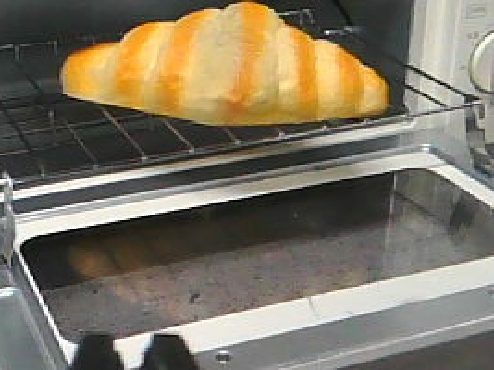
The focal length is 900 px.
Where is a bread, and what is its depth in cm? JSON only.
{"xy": [213, 67], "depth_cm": 41.0}
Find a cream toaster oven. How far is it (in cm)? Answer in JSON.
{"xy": [341, 265], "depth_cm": 44.4}
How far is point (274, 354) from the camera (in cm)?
32.5
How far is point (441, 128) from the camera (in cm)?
50.2
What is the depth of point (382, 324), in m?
0.341
